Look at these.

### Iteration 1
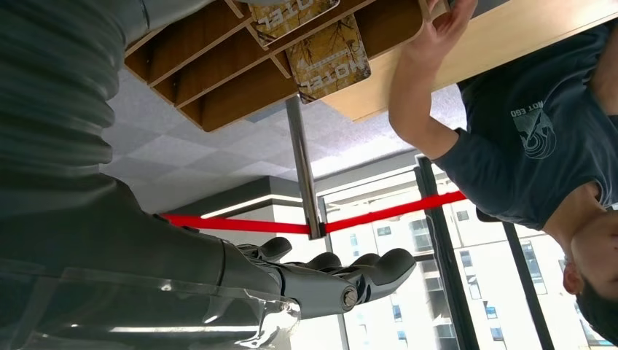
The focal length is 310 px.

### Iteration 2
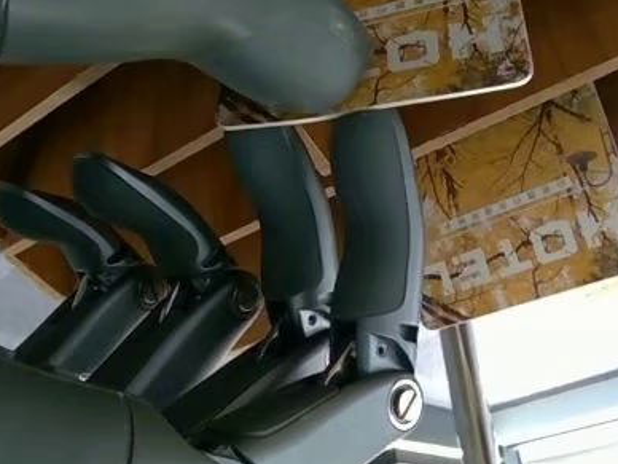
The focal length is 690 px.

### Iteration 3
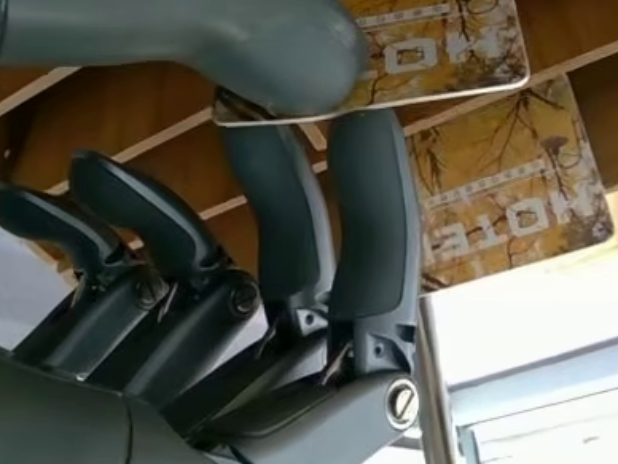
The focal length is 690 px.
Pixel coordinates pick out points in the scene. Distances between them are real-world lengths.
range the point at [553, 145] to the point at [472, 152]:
19 mm
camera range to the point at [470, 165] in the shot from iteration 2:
157 mm
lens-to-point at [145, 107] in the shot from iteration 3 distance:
190 mm
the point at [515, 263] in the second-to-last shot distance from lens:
150 mm
